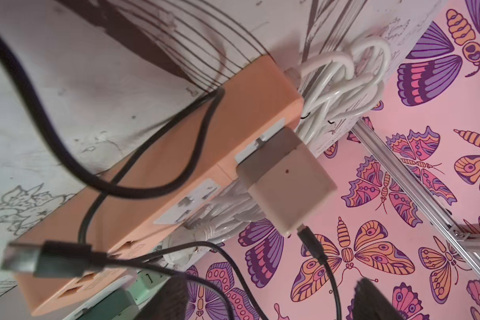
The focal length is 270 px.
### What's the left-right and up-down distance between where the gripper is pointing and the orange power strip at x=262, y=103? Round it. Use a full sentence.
The lateral and vertical move bringing the gripper in line with the orange power strip at x=262, y=103 is 1 cm to the left and 4 cm up.

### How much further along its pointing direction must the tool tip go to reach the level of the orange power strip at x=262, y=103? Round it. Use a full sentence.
In the pointing direction, the distance still to close between the jaws and the orange power strip at x=262, y=103 is 7 cm.

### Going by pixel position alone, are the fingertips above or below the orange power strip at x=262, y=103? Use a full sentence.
The fingertips appear below the orange power strip at x=262, y=103 in the camera image.

